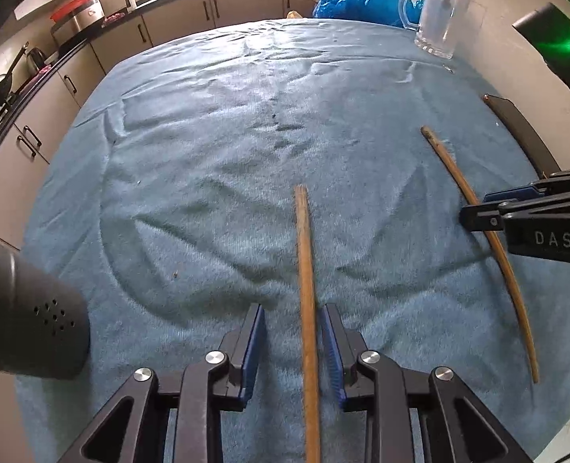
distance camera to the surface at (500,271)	5 inches
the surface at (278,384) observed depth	4 inches
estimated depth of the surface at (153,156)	7 inches
